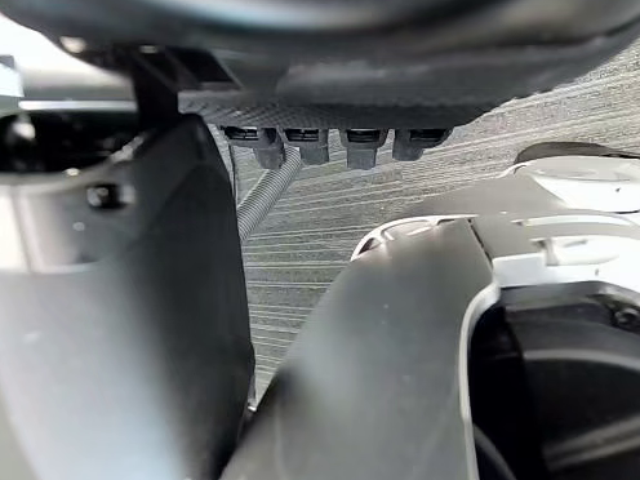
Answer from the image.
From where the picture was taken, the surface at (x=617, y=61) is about 480 mm away.
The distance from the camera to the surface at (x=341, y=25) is 46 mm.
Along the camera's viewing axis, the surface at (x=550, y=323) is 71 mm out.
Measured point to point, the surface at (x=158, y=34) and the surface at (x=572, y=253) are 87 mm apart.
